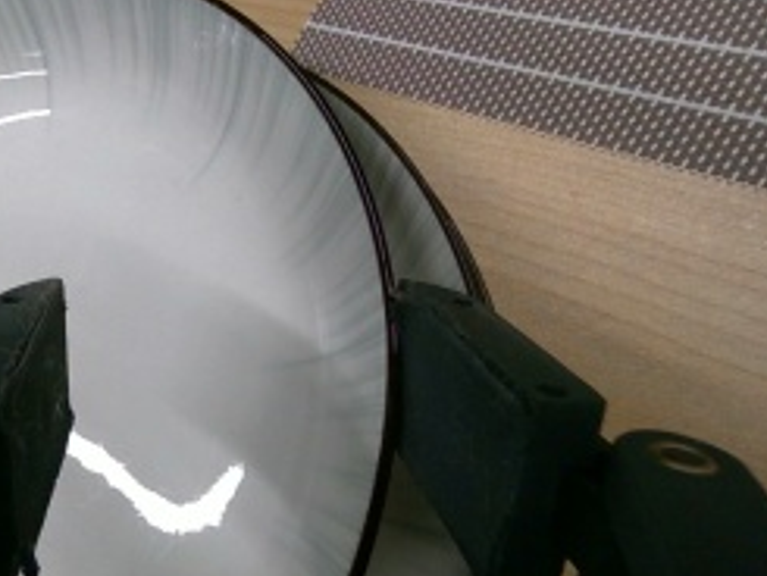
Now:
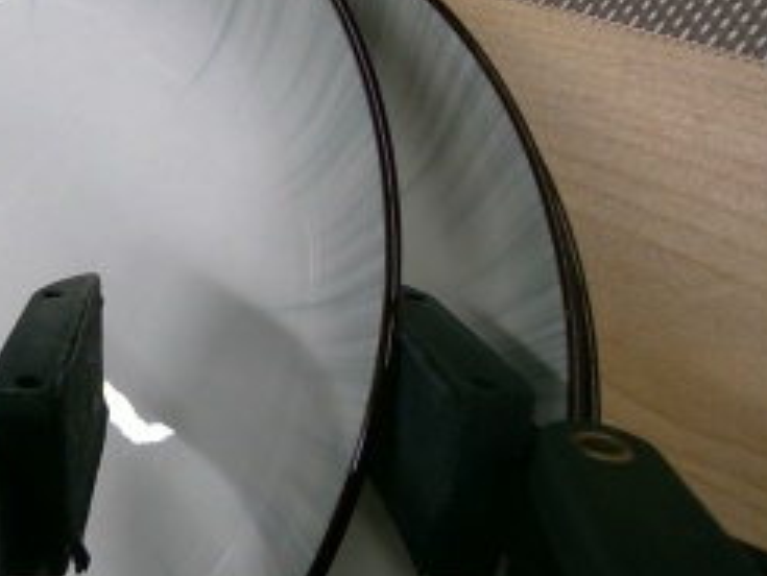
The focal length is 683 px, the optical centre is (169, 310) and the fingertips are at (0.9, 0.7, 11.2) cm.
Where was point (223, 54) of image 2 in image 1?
[225, 152]
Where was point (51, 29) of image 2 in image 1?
[69, 136]
